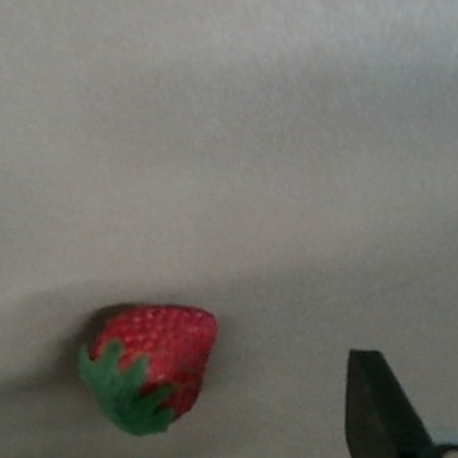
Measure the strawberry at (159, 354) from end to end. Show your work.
Actual size ~ 3.7 cm
Opposite edges: (104, 410), (203, 311)
Apparent size = sqrt((203 - 104)**2 + (410 - 311)**2) = 140 px
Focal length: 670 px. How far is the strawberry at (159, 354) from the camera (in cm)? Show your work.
Depth = focal length * actual size / apparent size = 670 * 3.7 / 140 = 17.7 cm
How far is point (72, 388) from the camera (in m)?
0.189
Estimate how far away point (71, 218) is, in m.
0.187
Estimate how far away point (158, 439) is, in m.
0.194
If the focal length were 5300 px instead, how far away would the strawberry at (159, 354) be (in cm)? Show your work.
Depth = focal length * actual size / apparent size = 5300 * 3.7 / 140 = 140.1 cm
